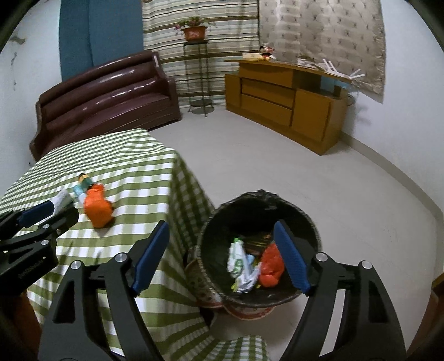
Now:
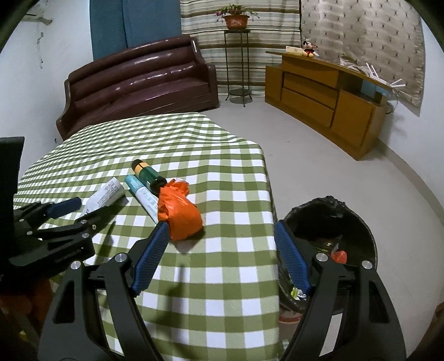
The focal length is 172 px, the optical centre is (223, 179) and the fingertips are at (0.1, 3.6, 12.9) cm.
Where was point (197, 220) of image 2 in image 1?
[105, 212]
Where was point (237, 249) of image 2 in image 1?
[131, 232]
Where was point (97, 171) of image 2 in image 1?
[57, 186]
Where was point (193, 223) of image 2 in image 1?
[103, 213]
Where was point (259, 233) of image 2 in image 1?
[150, 220]
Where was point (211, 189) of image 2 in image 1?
[124, 190]
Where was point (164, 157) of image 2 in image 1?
[101, 169]
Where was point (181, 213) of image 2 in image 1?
[94, 205]
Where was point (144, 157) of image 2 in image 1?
[88, 171]
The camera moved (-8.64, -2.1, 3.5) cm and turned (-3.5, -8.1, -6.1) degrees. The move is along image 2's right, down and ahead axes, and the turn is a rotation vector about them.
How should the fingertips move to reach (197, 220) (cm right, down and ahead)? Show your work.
Same point in image 1: (105, 212)
Lens distortion: too large to triangulate
Estimated depth ≈ 13.5 cm
Right of the camera ≈ -2.1 cm
Down from the camera ≈ 3.4 cm
Offset = (right, down, depth) - fingertips = (-2.1, 3.4, 13.5) - (0.1, 3.6, 12.9) = (-2.2, -0.2, 0.6) cm
Between the fingers? maybe
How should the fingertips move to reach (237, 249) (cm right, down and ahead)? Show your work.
Same point in image 1: (131, 232)
Lens distortion: too large to triangulate
Estimated depth ≈ 12.9 cm
Right of the camera ≈ 1.1 cm
Down from the camera ≈ 5.6 cm
Offset = (right, down, depth) - fingertips = (1.1, 5.6, 12.9) - (0.1, 3.6, 12.9) = (1.0, 2.0, 0.0) cm
Between the fingers? no
